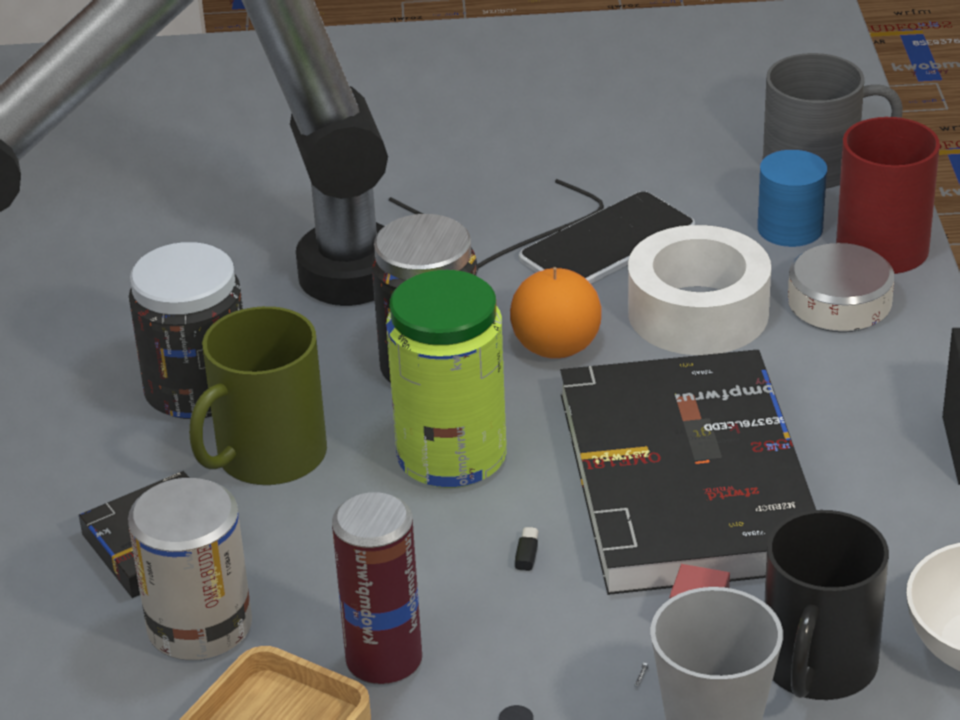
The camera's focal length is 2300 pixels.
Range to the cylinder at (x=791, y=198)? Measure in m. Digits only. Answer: 1.94
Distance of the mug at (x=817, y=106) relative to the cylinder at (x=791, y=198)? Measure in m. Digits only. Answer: 0.10
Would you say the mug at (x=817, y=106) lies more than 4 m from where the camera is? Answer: no
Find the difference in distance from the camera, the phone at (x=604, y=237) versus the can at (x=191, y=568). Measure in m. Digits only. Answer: 0.44
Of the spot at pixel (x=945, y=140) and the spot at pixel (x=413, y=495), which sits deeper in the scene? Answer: spot at pixel (x=945, y=140)
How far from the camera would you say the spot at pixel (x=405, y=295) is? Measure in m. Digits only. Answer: 1.68
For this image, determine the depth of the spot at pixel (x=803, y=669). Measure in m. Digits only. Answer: 1.48
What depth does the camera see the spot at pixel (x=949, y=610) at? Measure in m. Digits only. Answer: 1.60
